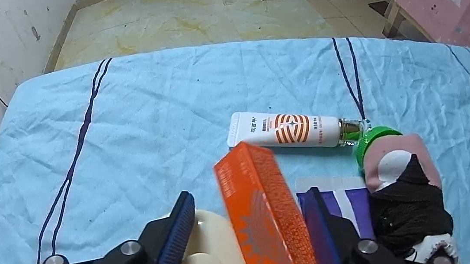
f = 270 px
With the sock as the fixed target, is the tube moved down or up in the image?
down
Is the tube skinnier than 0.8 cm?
no
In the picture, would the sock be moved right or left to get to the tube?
left
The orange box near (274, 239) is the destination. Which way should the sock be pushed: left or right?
left
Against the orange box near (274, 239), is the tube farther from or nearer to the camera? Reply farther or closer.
farther
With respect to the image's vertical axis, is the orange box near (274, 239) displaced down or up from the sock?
down
